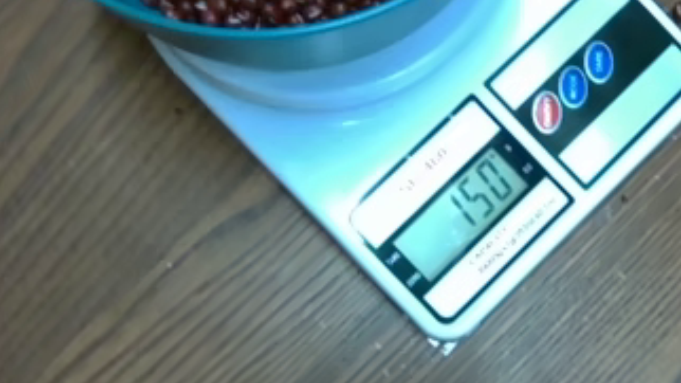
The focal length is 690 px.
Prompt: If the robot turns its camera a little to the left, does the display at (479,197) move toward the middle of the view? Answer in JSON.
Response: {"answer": "no"}

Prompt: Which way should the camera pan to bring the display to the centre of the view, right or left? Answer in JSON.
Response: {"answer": "right"}

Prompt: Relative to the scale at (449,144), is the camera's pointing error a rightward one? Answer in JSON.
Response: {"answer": "no"}

